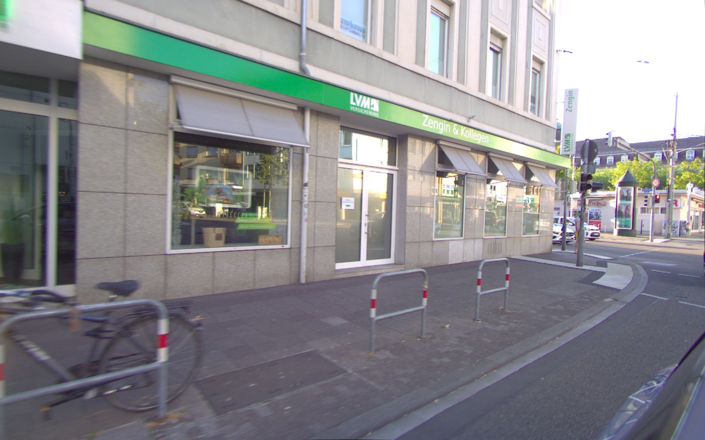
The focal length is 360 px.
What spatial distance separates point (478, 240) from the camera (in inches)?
433

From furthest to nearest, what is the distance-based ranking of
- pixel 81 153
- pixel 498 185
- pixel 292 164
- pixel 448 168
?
1. pixel 498 185
2. pixel 448 168
3. pixel 292 164
4. pixel 81 153

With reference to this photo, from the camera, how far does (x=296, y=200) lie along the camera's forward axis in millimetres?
6895

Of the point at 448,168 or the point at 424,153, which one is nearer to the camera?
the point at 424,153

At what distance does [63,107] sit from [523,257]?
11976mm

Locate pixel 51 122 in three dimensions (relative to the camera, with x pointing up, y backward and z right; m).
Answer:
(1.20, -4.84, -3.93)

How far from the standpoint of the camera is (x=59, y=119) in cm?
532

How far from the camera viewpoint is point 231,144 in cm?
909

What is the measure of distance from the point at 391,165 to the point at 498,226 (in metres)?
5.11

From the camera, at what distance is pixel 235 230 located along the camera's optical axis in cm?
739

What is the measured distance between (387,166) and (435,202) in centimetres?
173

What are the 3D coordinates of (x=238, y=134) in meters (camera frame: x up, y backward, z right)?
(1.19, -5.55, -1.67)

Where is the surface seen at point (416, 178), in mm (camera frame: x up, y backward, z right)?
(886, -9083, 1705)

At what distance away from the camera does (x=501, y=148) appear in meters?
11.0

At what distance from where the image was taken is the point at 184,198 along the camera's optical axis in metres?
5.70

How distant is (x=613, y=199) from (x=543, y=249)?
3116 cm

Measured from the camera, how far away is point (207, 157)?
34.3ft

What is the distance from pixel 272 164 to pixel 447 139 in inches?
189

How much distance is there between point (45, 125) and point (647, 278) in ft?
41.9

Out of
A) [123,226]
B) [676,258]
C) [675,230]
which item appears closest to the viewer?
[123,226]

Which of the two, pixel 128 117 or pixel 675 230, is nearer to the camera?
pixel 128 117

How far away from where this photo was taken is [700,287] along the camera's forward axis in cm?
788

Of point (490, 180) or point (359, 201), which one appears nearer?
point (359, 201)
